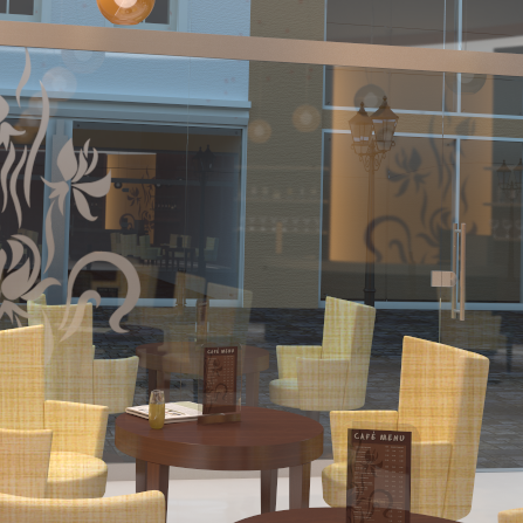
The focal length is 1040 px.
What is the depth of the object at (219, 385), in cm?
436.6
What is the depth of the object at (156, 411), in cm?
420.9
